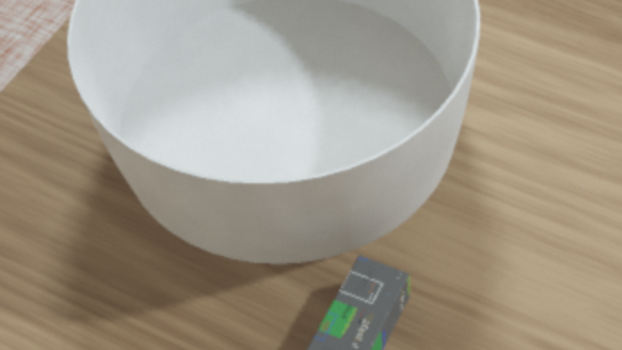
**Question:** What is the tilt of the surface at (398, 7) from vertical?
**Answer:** Roughly 8°

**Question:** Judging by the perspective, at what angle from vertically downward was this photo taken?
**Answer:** Roughly 36°

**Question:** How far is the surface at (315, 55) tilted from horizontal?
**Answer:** Roughly 0°

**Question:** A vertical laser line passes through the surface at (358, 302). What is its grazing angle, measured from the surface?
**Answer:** Roughly 90°

